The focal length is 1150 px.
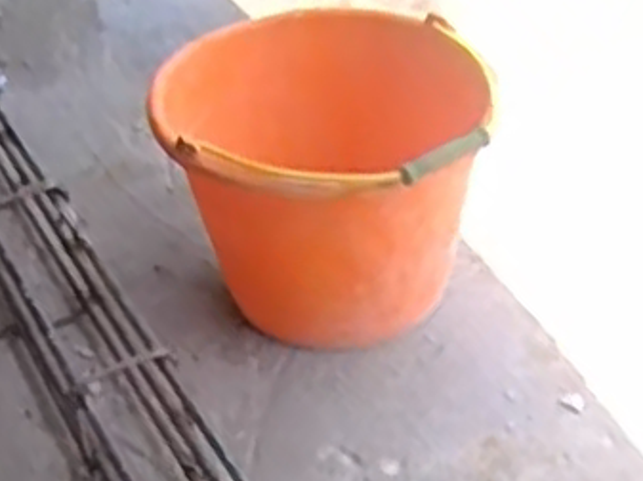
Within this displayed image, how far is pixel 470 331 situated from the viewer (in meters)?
1.056

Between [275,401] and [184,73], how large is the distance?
0.307m

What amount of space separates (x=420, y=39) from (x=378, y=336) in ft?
0.998

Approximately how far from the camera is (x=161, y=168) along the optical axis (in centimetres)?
136.1

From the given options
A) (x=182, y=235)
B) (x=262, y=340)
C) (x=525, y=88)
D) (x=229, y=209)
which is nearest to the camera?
(x=229, y=209)

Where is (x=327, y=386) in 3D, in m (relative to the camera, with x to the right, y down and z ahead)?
(0.005, 0.129, 1.012)

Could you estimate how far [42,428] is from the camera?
3.270ft

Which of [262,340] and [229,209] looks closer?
[229,209]

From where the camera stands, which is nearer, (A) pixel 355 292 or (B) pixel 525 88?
(A) pixel 355 292

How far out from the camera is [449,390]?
39.66 inches

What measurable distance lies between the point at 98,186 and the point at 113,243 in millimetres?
86

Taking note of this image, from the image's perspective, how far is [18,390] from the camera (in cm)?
102.5

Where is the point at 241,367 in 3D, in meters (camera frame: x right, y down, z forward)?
(-0.072, 0.115, 1.039)

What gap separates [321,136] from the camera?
1.131 meters

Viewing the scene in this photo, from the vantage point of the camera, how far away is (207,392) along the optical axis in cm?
102.4

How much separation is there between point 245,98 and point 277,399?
0.283 m

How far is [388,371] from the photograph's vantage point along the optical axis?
1.023 meters

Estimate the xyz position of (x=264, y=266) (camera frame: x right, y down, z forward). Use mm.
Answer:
(-49, 22, 991)

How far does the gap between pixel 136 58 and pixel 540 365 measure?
30.32 inches

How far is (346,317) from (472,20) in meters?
0.823

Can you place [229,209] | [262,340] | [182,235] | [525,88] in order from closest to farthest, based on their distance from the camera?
1. [229,209]
2. [262,340]
3. [182,235]
4. [525,88]

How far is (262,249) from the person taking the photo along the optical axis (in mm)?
976
